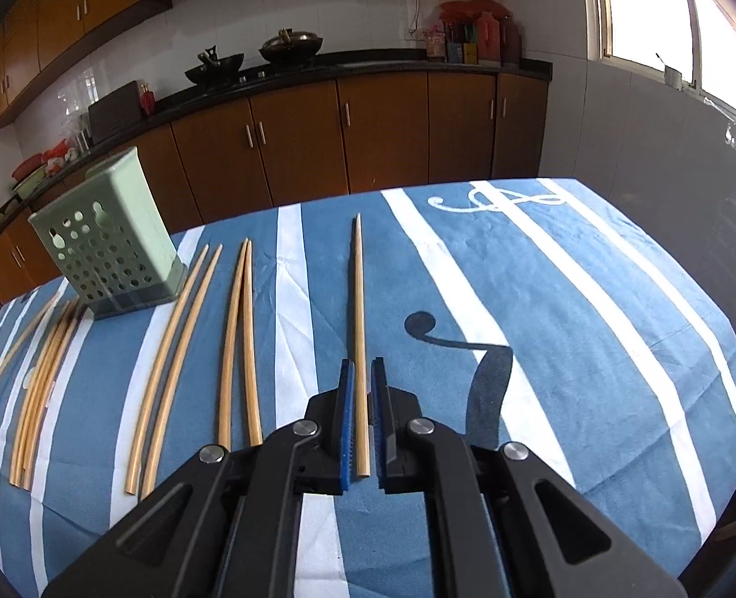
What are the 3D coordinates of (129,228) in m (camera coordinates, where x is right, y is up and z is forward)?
(-0.198, 0.057, 0.190)

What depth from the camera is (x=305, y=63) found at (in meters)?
1.150

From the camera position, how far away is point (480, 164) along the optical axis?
1455 mm

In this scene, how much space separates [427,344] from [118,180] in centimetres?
26.8

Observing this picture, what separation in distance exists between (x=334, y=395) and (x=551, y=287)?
225 millimetres

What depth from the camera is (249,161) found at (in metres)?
1.203

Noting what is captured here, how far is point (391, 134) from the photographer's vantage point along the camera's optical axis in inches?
50.00

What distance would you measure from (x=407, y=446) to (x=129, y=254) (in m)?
0.270

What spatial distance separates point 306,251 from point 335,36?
1771 mm

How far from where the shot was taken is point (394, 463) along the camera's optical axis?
0.233 ft

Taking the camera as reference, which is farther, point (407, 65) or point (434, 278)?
point (407, 65)

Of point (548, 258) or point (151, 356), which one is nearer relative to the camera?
point (151, 356)

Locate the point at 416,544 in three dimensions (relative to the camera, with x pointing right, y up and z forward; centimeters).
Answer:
(2.5, -12.2, 11.3)

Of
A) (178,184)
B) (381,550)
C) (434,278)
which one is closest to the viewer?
(381,550)

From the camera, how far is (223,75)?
104.4 centimetres

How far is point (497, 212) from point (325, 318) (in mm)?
244

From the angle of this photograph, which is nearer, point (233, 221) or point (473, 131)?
point (233, 221)

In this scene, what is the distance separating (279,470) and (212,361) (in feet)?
0.550

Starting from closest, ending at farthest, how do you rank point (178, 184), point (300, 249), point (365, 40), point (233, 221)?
point (300, 249)
point (233, 221)
point (178, 184)
point (365, 40)

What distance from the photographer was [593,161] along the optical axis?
1087mm

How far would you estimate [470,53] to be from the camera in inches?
49.54

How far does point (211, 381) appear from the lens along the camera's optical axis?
0.189 metres

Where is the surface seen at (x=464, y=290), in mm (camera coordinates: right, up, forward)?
(79, 6, 239)
